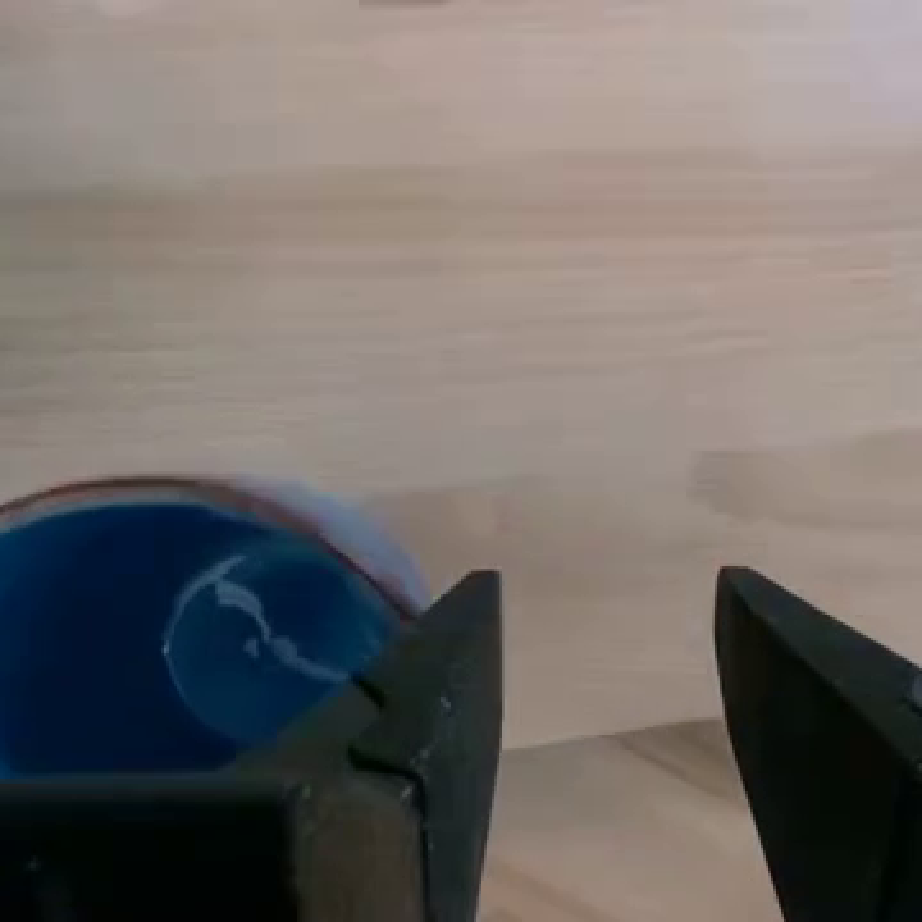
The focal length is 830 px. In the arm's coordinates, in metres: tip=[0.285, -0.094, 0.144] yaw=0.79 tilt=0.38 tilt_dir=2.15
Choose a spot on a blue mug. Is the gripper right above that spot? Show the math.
Blue mug: pixel (160, 687)
Where the gripper would land: (543, 534)
Offset right in the picture ≈ -0.089 m
Offset up in the picture ≈ -0.031 m
Picture right, in the arm's axes = (cos(yaw), sin(yaw)) = (cos(0.79), sin(0.79)) = (0.704, 0.710)
Picture up, in the arm's axes = (-sin(yaw), cos(yaw)) = (-0.710, 0.704)
Move = offset right × picture right + offset up × picture up = -0.089 × (0.704, 0.710) + (-0.031) × (-0.710, 0.704) = (-0.041, -0.085) m
Target = tip + move = (0.285, -0.094) + (-0.041, -0.085) = (0.244, -0.179) m
Distance to move = √((-0.041)² + (-0.085)²) = 0.094 m
Lined up (within 0.02 m)? 0.094 ≥ 0.02, so no
